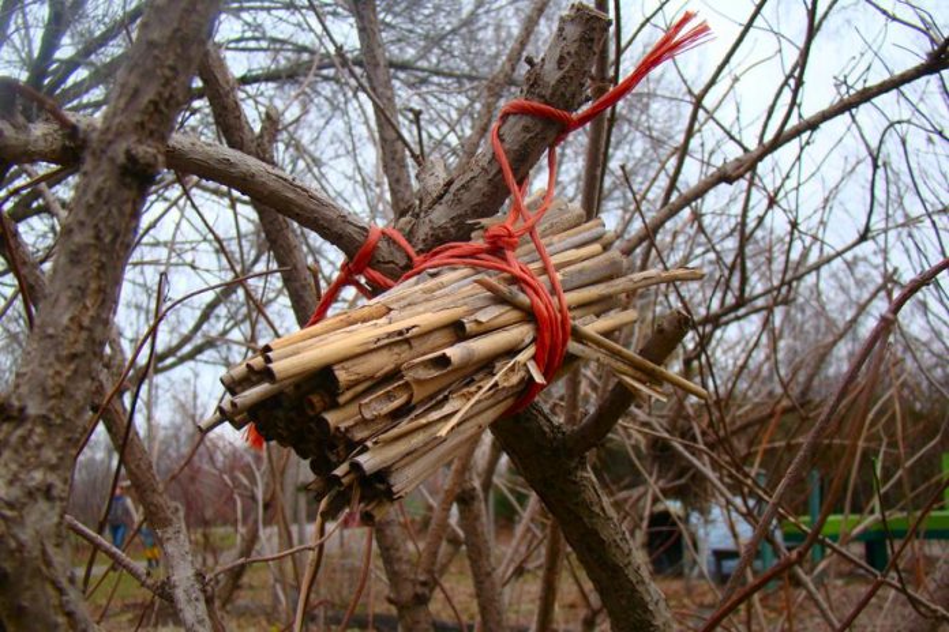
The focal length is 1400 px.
Prompt: depth from camera for the bundle of hollow stems at pixel (435, 364)
Answer in mm. A rough figure will do.
Response: 586

Prompt: Now find how far the bundle of hollow stems at pixel (435, 364) is from the red twine at pixel (513, 224). Answer in mm. A rough figure will do.
Response: 95

